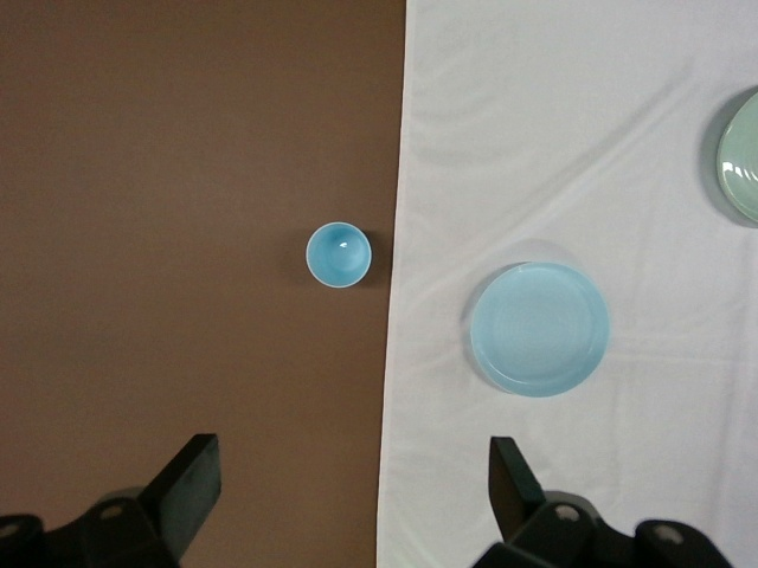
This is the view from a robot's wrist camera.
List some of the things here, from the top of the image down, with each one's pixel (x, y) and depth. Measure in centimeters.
- white tablecloth: [583, 134], 59.4 cm
- small blue bowl: [338, 255], 61.0 cm
- light blue plate: [539, 329], 62.0 cm

